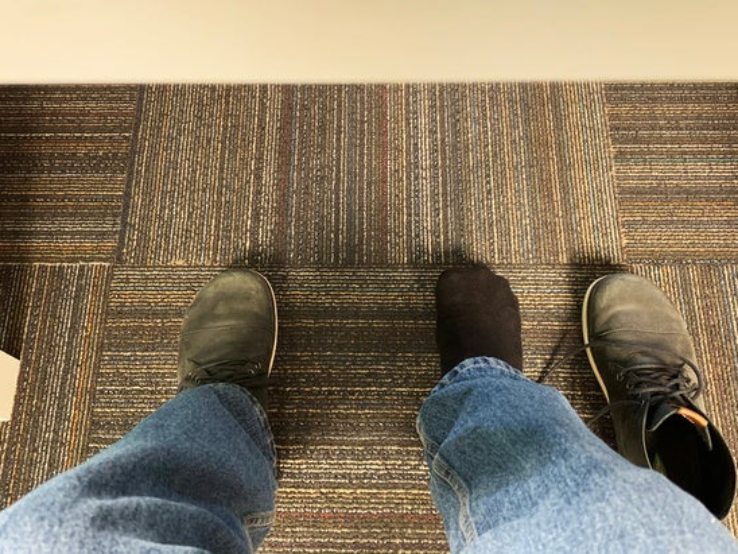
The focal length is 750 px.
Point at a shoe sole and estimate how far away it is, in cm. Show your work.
Position in the image: (587, 337)
Opposite edges: (590, 285), (608, 403)
Size in the image = sqrt((608 - 590)^2 + (403 - 285)^2) = 119 px
True size: about 12.7 cm
Distance = focal length * true size / size in the image = 750 * 12.7 / 119 = 80.0 cm
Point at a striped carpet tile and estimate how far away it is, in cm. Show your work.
Position in the image: (371, 177)
Opposite edges: (132, 177), (609, 173)
Size in the image = sqrt((609 - 132)^2 + (177 - 173)^2) = 477 px
True size: about 54.3 cm
Distance = focal length * true size / size in the image = 750 * 54.3 / 477 = 85.4 cm
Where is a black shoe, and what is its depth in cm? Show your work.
Position in the image: (656, 387)
Opposite edges: (605, 277), (718, 516)
Size in the image = sqrt((718 - 605)^2 + (516 - 277)^2) = 264 px
True size: about 26.8 cm
Distance = focal length * true size / size in the image = 750 * 26.8 / 264 = 76.1 cm
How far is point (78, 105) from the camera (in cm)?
89.4
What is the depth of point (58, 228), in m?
0.854
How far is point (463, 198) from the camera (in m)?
0.851
